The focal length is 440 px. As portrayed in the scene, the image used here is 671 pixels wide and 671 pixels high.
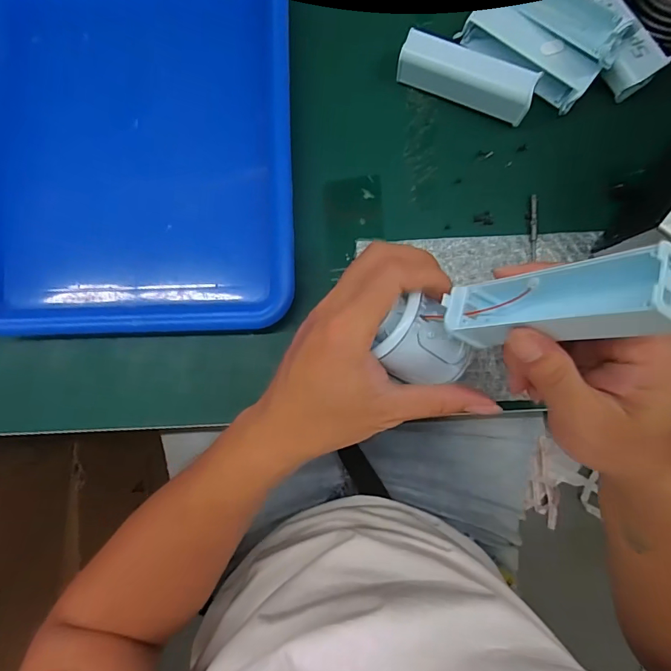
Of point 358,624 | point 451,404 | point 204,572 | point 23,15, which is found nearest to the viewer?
point 451,404

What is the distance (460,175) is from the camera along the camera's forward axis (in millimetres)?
346

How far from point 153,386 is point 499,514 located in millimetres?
381

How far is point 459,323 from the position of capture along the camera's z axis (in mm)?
231

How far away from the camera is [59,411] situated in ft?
1.188

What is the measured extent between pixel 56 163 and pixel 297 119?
0.206 meters

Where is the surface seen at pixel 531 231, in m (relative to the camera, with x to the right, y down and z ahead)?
(0.150, -0.080, 0.339)

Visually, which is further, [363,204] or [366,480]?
[366,480]

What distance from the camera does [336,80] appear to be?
344 mm

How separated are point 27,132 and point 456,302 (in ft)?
1.197

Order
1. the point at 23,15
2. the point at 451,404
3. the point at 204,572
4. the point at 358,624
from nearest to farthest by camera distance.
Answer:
the point at 451,404, the point at 358,624, the point at 204,572, the point at 23,15

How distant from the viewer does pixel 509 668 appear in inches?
10.44

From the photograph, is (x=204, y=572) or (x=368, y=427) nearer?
(x=368, y=427)

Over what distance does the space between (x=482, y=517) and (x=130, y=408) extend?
368mm

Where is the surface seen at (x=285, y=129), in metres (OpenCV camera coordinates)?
(-0.036, -0.150, 0.322)

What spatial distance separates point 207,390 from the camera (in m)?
0.351

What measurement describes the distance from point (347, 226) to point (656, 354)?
22.1 centimetres

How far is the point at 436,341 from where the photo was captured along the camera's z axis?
0.249m

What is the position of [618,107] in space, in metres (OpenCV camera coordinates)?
(0.213, -0.171, 0.333)

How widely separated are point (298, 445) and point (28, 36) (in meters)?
0.388

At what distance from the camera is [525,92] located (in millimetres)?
312

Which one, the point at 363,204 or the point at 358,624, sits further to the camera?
the point at 363,204

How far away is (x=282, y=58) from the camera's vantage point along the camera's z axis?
1.074 feet
